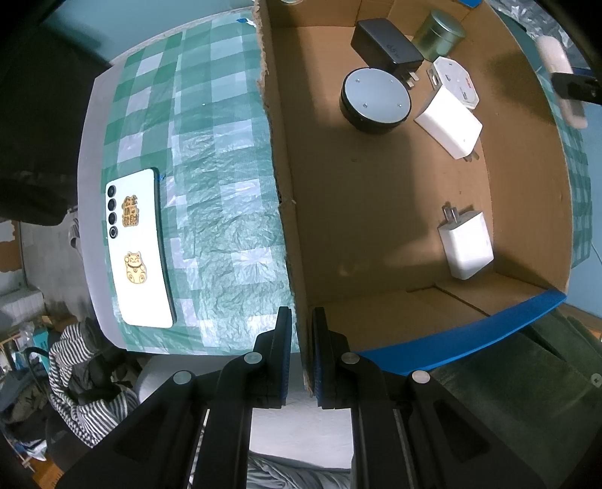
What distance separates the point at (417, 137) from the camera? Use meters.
Close to 0.177 meters.
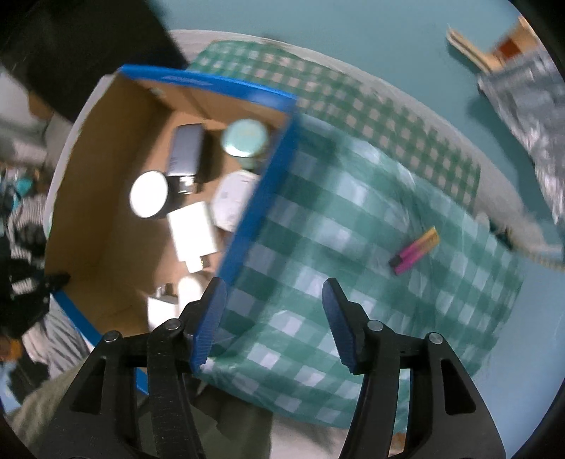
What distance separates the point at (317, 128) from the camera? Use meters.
Close to 0.241 meters.
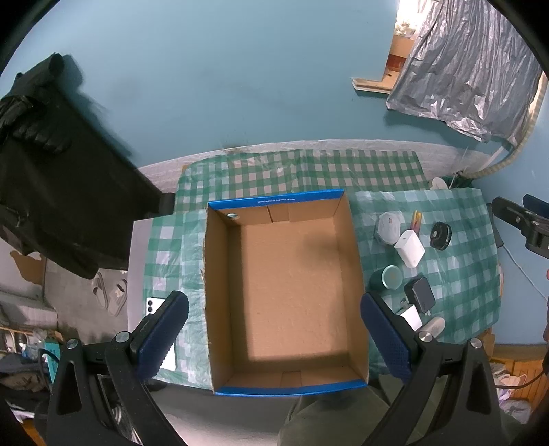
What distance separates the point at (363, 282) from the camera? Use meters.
Close to 0.265 meters.
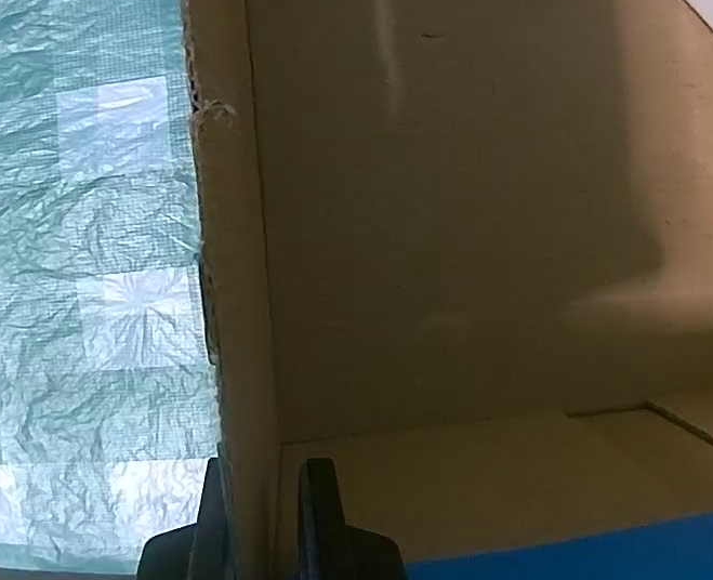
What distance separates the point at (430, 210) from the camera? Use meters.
Close to 0.197 meters.
